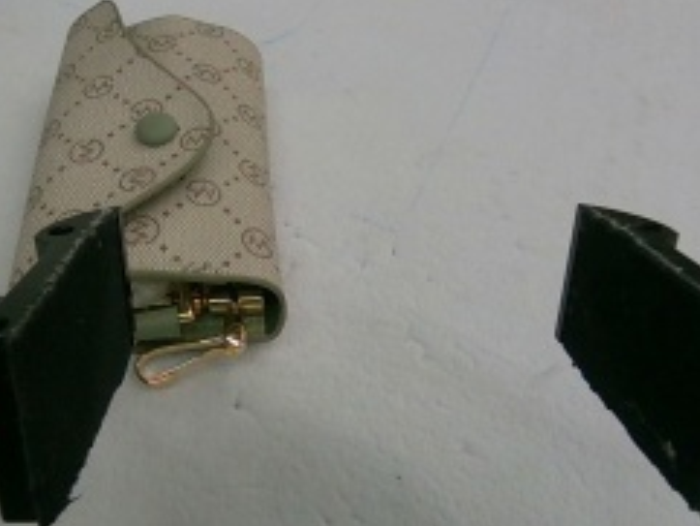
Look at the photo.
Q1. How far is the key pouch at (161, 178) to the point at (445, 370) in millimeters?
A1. 83mm or so.

